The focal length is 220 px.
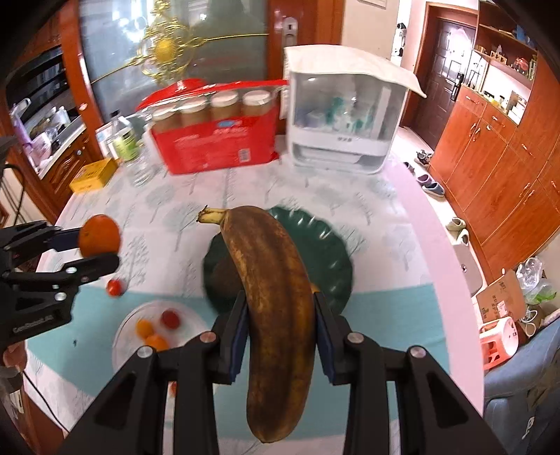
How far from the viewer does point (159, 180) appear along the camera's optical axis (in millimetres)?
492

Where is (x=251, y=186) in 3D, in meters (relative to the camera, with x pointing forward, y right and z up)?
(0.471, -0.067, 0.122)

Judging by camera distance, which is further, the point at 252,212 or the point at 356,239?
the point at 356,239

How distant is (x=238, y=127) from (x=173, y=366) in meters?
0.45

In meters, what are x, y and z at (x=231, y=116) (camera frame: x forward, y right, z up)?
(0.385, -0.104, 0.259)

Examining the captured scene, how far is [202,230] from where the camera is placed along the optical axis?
0.40 m

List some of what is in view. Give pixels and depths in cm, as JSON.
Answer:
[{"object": "table", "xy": [385, 217], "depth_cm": 42.8}, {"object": "brown banana", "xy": [277, 315], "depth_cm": 9.2}, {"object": "orange", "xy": [99, 235], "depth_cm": 12.3}, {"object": "dark green plate", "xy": [333, 259], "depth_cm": 34.9}]

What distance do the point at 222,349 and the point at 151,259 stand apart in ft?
1.21

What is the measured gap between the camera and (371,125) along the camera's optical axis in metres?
0.40

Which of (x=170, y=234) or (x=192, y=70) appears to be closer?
(x=170, y=234)

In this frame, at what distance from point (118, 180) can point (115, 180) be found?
0.044 feet

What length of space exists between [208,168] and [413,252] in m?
0.51

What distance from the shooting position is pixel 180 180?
48.9 centimetres

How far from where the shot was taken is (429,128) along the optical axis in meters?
2.02

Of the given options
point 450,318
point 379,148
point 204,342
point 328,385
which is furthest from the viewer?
point 379,148

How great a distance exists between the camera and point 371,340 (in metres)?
0.07

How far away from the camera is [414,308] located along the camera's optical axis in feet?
1.03

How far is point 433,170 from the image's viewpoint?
1697 mm
